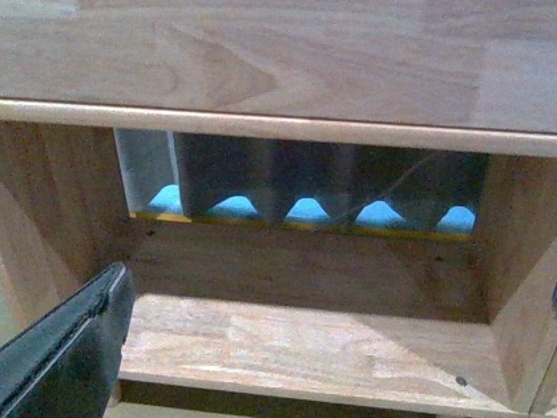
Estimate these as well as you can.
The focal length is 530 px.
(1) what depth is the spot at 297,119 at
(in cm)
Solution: 41.3
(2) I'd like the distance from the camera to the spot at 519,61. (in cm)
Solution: 36.2
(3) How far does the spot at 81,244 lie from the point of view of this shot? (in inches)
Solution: 27.2
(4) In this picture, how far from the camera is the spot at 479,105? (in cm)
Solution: 38.4
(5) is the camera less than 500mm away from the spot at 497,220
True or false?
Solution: false
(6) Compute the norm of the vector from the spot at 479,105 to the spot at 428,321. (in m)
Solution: 0.404
